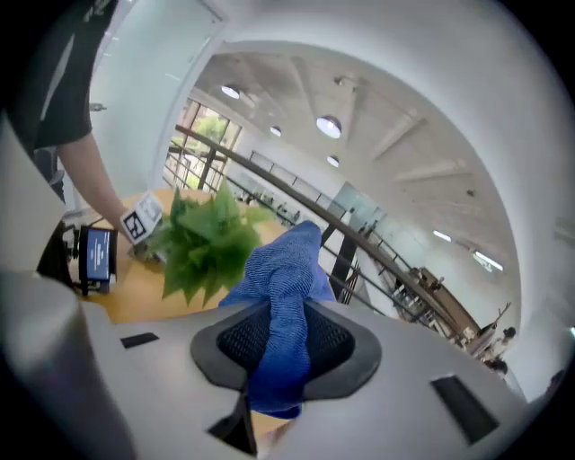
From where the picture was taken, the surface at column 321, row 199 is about 19ft away.
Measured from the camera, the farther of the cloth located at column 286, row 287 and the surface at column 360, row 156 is the surface at column 360, row 156.
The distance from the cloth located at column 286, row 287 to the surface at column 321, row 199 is 20ft.
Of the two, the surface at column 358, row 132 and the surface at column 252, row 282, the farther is the surface at column 358, row 132.
